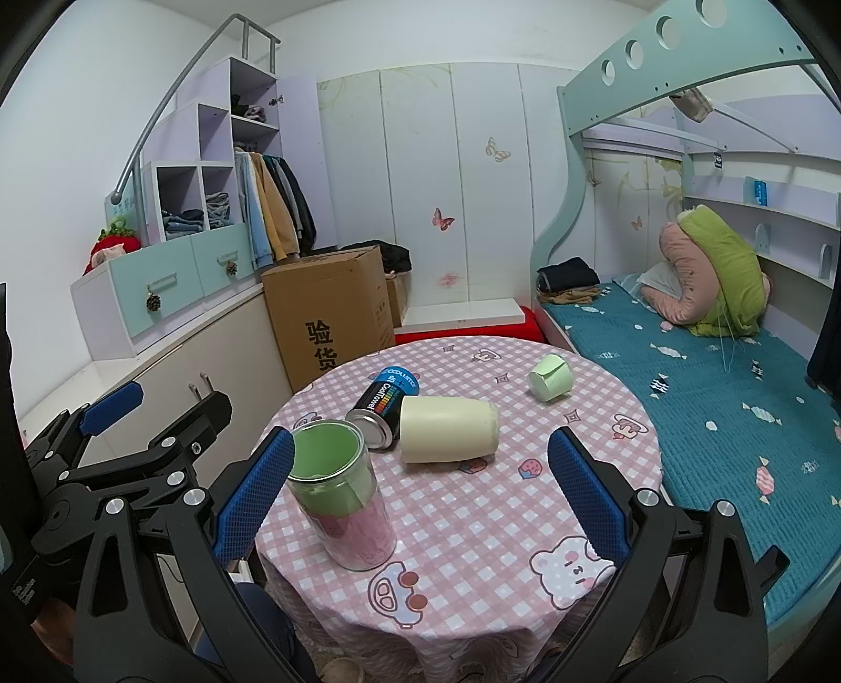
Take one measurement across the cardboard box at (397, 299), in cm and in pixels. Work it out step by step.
Real size ~ 27.8 cm
Edge pixels: (396, 274), (399, 326)
Size in the image = sqrt((399 - 396)**2 + (326 - 274)**2) = 52 px
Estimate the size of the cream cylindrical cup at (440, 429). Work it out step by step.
Real size ~ 10.5 cm
Edge pixels: (400, 429), (498, 429)
Size in the image = 498 - 400 = 98 px
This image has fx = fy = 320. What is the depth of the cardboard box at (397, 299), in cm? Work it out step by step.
Depth = focal length * real size / size in the image = 320 * 27.8 / 52 = 171.1 cm
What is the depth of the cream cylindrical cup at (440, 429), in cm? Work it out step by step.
Depth = focal length * real size / size in the image = 320 * 10.5 / 98 = 34.3 cm
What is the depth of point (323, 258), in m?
1.279
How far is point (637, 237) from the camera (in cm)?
162.5
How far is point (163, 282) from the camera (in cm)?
78.1
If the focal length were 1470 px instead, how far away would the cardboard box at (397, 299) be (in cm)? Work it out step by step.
Depth = focal length * real size / size in the image = 1470 * 27.8 / 52 = 785.9 cm
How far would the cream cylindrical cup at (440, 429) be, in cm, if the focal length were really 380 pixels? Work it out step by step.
Depth = focal length * real size / size in the image = 380 * 10.5 / 98 = 40.7 cm
